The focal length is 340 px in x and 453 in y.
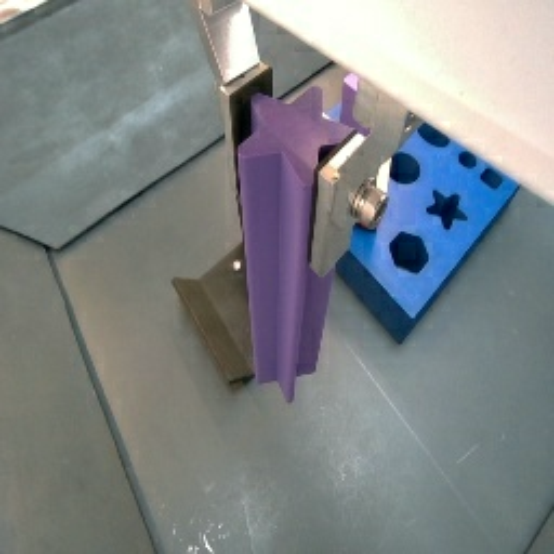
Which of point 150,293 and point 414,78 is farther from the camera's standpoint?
point 150,293

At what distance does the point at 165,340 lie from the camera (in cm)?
40.1

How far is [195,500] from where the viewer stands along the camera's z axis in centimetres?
33.0

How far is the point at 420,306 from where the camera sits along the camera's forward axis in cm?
34.4

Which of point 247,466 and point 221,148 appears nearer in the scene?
point 247,466

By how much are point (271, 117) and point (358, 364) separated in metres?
0.291

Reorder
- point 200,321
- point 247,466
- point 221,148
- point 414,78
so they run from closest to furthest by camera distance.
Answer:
point 414,78
point 247,466
point 200,321
point 221,148

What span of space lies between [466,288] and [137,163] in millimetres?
459

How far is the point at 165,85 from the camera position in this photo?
495mm

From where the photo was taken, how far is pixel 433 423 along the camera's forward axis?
1.132ft

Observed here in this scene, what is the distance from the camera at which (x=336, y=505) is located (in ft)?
1.054

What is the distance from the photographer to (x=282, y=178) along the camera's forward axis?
0.400 feet

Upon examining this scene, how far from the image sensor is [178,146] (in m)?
0.509

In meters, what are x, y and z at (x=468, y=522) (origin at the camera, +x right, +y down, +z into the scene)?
(0.182, 0.170, 0.308)

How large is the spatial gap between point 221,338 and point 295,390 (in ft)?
0.300

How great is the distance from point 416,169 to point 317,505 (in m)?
0.321

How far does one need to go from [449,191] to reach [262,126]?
35.2 centimetres

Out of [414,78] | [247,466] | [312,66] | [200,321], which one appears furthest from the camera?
[312,66]

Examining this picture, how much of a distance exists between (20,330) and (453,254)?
473mm

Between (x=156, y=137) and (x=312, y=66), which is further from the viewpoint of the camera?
(x=312, y=66)

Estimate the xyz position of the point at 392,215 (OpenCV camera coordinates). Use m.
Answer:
(0.142, -0.054, 0.392)

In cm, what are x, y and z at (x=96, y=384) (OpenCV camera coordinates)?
(-20.1, 9.3, 38.5)

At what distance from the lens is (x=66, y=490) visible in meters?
0.295
